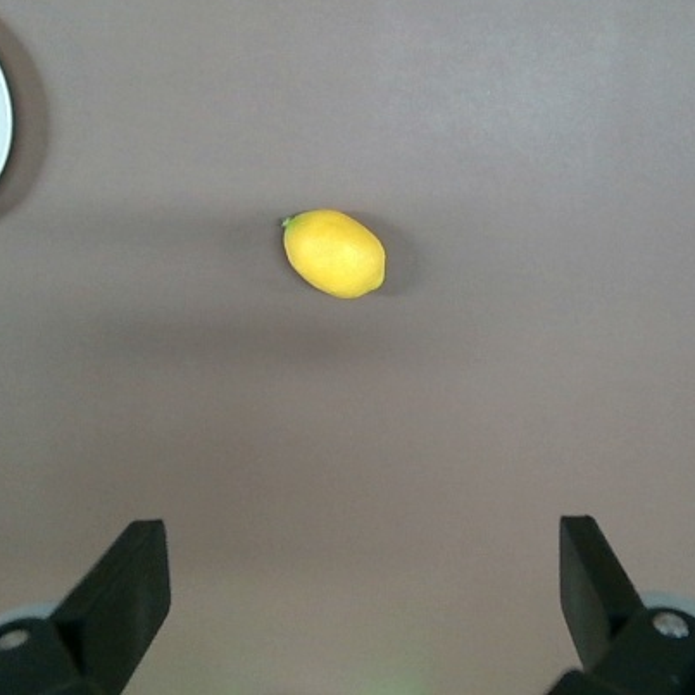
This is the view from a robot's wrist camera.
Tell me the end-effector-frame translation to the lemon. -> left: 1.8 in / up: 1.7 in / forward: 14.4 in
